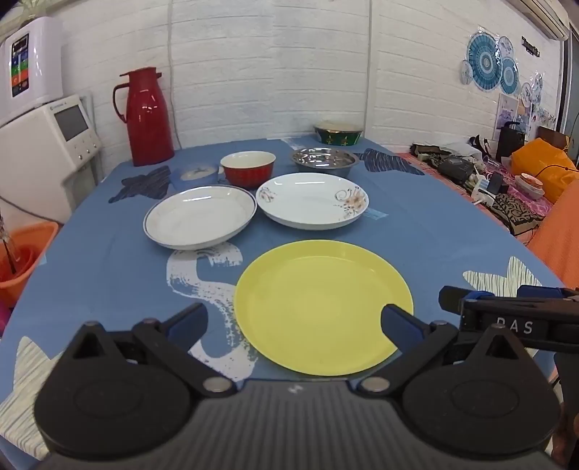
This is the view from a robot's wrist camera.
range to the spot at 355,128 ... 0.811 meters
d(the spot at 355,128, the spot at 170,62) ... 0.638 meters
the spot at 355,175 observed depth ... 0.586 meters
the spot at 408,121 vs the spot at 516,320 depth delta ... 0.864 meters
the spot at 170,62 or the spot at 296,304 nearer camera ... The spot at 296,304
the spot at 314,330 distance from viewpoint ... 0.255 meters
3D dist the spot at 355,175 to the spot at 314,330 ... 0.421 meters
